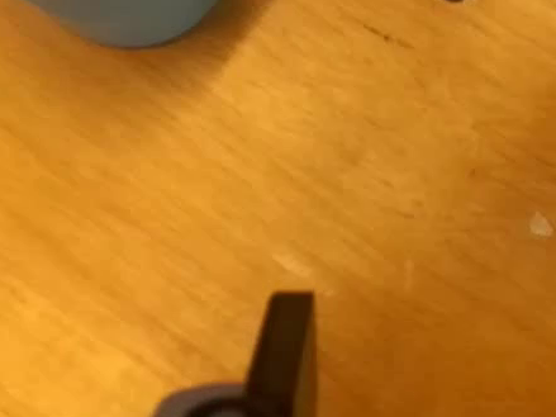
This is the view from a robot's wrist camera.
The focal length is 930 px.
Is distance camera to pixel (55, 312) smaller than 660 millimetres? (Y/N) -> Y
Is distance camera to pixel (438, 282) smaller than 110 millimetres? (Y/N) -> N
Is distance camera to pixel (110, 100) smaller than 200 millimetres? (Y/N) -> N
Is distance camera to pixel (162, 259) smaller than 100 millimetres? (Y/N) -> N
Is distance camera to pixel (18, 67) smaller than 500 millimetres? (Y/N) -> Y
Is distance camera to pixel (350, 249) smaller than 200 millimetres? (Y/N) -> N
